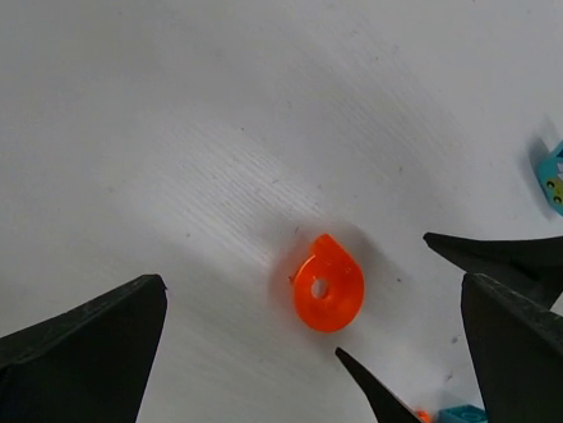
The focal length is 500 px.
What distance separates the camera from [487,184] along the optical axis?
0.36 meters

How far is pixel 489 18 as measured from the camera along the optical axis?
1.209ft

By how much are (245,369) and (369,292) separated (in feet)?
0.30

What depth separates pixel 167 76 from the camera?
0.862 ft

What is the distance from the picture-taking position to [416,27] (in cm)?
33.6

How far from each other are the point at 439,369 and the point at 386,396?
13.8cm

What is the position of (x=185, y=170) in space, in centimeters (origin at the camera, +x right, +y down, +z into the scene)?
(-4.9, -2.1, 26.6)

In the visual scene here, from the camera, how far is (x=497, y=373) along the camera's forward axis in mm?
114

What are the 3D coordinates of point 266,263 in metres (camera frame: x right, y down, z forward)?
(-0.008, 0.030, 0.285)

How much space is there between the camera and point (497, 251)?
0.23 metres

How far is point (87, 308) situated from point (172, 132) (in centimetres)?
15.8

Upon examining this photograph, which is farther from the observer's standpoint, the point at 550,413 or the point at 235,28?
the point at 235,28

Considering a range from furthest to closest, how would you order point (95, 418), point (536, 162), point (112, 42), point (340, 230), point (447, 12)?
point (536, 162)
point (447, 12)
point (340, 230)
point (112, 42)
point (95, 418)

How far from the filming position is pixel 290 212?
292 mm

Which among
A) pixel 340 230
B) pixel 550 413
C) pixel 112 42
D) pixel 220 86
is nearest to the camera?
pixel 550 413

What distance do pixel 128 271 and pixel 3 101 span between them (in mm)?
93

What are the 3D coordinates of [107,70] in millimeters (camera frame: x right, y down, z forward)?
(-83, -67, 250)

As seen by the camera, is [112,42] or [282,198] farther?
[282,198]

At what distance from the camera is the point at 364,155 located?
1.034ft

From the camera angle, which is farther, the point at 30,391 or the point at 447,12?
the point at 447,12

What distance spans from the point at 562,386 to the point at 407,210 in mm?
255

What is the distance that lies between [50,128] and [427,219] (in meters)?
0.23

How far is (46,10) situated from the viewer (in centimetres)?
23.9
